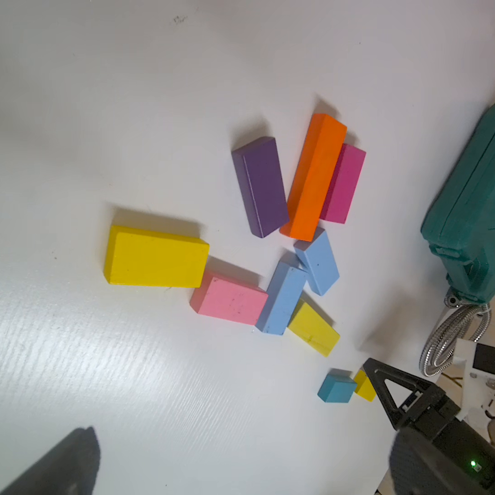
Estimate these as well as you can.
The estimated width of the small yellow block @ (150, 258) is 3 centimetres.
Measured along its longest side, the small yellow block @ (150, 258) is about 6 centimetres.
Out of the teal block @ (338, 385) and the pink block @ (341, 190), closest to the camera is the pink block.
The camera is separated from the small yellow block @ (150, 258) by 18 centimetres.
